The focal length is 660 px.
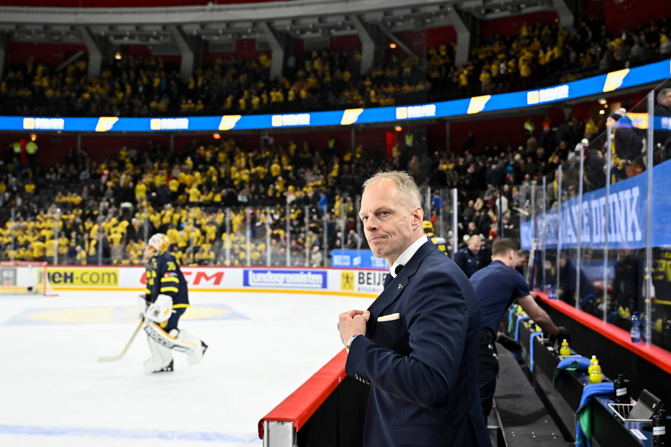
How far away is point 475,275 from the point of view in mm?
4776

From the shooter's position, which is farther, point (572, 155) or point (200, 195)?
point (200, 195)

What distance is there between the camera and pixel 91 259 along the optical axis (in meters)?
19.4

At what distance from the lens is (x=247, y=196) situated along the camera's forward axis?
77.8 feet

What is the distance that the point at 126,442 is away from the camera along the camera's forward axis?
16.4 ft

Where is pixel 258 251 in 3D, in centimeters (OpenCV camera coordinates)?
(-217, 78, 1856)

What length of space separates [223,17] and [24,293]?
15.0 meters

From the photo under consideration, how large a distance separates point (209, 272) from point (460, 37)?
14554mm

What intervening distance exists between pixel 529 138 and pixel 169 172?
14.7 m

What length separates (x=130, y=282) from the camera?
19.2 meters

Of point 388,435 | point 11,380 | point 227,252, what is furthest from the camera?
point 227,252

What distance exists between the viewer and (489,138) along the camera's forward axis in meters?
26.6

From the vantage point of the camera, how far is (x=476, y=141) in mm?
27031

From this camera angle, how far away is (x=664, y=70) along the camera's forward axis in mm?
16536

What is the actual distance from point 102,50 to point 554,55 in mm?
20528

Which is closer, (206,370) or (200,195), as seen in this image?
(206,370)

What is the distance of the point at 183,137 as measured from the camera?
31361mm

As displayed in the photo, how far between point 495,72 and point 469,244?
16.1 metres

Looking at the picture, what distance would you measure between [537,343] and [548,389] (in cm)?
48

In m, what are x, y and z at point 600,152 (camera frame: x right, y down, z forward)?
(2.28, -0.61, 5.67)

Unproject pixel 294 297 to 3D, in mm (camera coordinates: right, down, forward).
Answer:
(-1067, 1922, 17012)

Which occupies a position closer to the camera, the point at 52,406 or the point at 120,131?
the point at 52,406

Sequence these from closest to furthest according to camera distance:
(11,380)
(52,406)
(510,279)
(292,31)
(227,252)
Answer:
(510,279) < (52,406) < (11,380) < (227,252) < (292,31)
